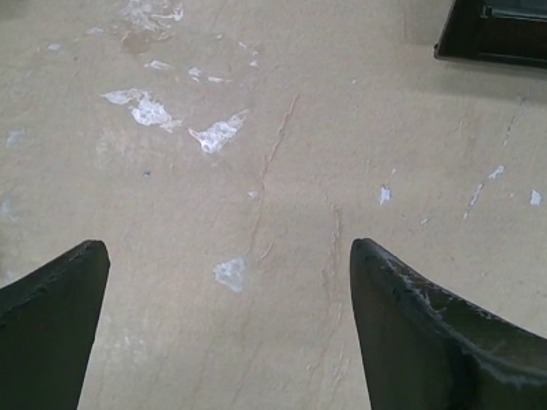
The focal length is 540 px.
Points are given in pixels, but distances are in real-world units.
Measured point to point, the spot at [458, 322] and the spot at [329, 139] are 18 cm apart.
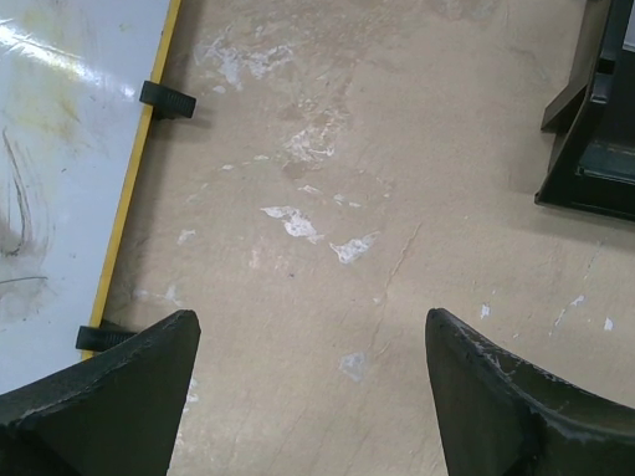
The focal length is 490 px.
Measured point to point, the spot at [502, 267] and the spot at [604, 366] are 8 cm apart.
